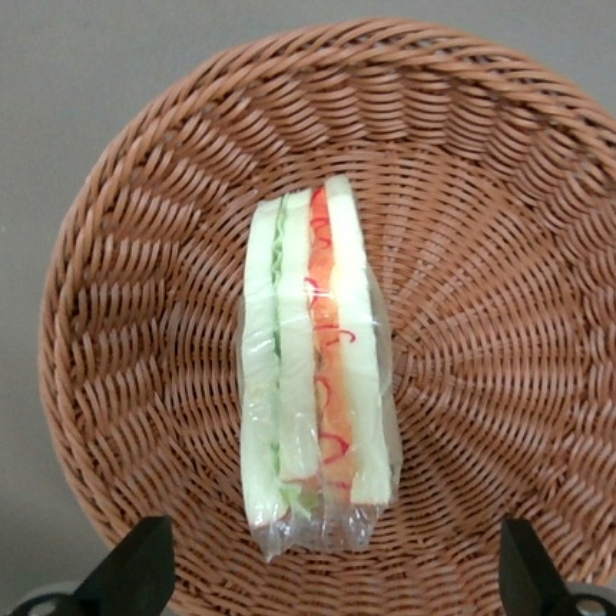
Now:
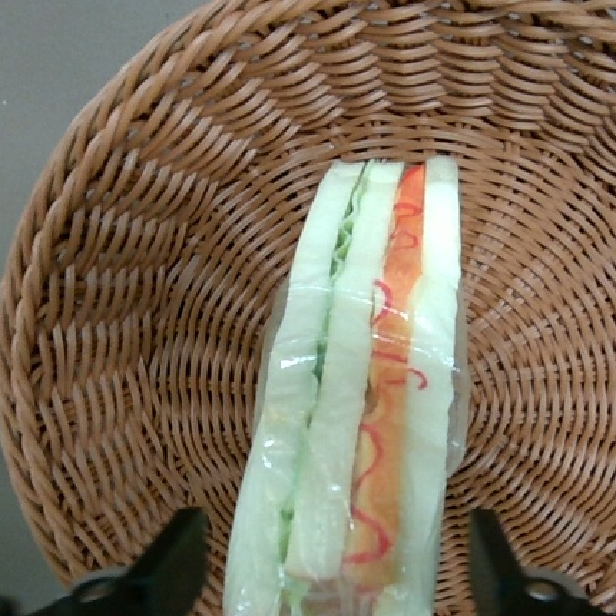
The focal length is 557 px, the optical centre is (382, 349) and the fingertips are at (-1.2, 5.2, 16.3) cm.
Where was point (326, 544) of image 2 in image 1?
[304, 454]
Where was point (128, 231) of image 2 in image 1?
[120, 297]
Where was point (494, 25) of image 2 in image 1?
[342, 73]
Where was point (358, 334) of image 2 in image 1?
[300, 317]
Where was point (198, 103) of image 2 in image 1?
[147, 188]
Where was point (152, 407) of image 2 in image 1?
[175, 431]
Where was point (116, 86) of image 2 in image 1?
[85, 193]
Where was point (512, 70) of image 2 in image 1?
[367, 100]
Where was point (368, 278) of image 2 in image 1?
[300, 277]
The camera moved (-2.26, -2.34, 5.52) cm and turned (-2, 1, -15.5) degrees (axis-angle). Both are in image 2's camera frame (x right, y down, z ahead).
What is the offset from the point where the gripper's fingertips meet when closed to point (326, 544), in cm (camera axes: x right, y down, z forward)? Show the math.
Match in image 1: (304, 454)
Lens distortion: small
Corrected for the turn = (304, 454) rotated by (2, -1, 15.5) degrees = (272, 409)
Parallax in y = 409 - 544 = -135 px
Pixels from centre = 409 - 349 = 60 px
Depth = (focal length · move down - pixels from centre · move ahead) / parallax = (557 · (-2.34) - 60 · 5.52) / (-135) = (-1303.38 - 331.2) / (-135) = -1634.58 / (-135) = 12.1 cm
Right of the camera = (x - centre x) · depth / focal length = (326 - 382) · 12.1 / 557 = -1.2 cm
Down from the camera = (y - centre y) · depth / focal length = (544 - 349) · 12.1 / 557 = 4.2 cm
From the fingertips = (right, down, depth) - fingertips = (-1.2, 4.2, 12.1) - (-1.2, 5.2, 16.3) = (0.0, -1.0, -4.2) cm
Between the fingers? maybe
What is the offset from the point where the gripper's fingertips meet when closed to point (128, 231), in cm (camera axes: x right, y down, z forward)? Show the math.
Match in image 1: (120, 297)
Lens distortion: small
Corrected for the turn = (120, 297) rotated by (2, -1, 15.5) degrees = (133, 206)
Parallax in y = 206 - 231 = -25 px
Pixels from centre = 206 - 349 = -143 px
Depth = (focal length · move down - pixels from centre · move ahead) / parallax = (557 · (-2.34) - (-143) · 5.52) / (-25) = (-1303.38 - (-789.36)) / (-25) = -514.02 / (-25) = 20.6 cm
Right of the camera = (x - centre x) · depth / focal length = (128 - 382) · 20.6 / 557 = -9.4 cm
Down from the camera = (y - centre y) · depth / focal length = (231 - 349) · 20.6 / 557 = -4.4 cm
From the fingertips = (right, down, depth) - fingertips = (-9.4, -4.4, 20.6) - (-1.2, 5.2, 16.3) = (-8.2, -9.6, 4.3) cm
Between the fingers? no
